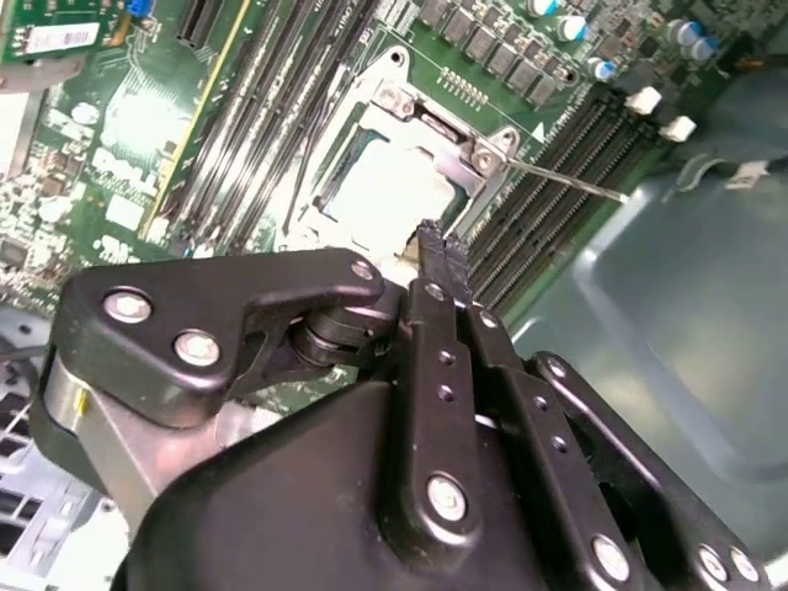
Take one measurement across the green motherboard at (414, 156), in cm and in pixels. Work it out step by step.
Real span ≈ 26.7 cm
Endpoints: (27, 156), (664, 156)
Span in the image = 664 − 27 = 637 px
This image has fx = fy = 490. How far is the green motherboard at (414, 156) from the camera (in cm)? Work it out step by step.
Depth = focal length × real span ÷ span in the image = 490 × 26.7 ÷ 637 = 20.5 cm
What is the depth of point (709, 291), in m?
0.17
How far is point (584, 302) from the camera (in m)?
0.22
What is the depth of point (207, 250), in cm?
20.8
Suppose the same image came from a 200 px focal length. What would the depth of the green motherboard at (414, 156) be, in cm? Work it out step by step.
Depth = focal length × real span ÷ span in the image = 200 × 26.7 ÷ 637 = 8.4 cm
